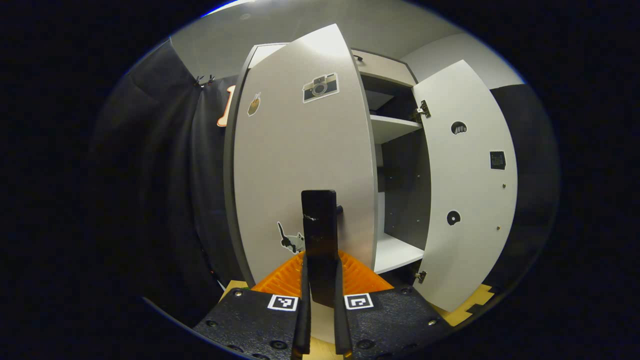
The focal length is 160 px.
Q1. What distance separates point x=410, y=225 from the camera? (in meters)
A1. 0.466

Q2. Estimate the true distance between point x=338, y=149 and point x=290, y=102. (in meters)
A2. 0.110

Q3. what is distance between point x=410, y=225 and point x=316, y=144
(in meters)
A3. 0.480

Q4. Which of point x=290, y=102 and point x=436, y=94 is at the front, depth-wise?
A4. point x=290, y=102

Q5. Hey, which is nearer the camera, point x=196, y=163 or point x=338, y=149?
A5. point x=338, y=149

Q6. Measure the straight-line distance from point x=242, y=163 to point x=436, y=94. (in meters)
A6. 0.496

Q7. Determine the additional camera distance of point x=242, y=163 over point x=316, y=144. (in meters)
A7. 0.074

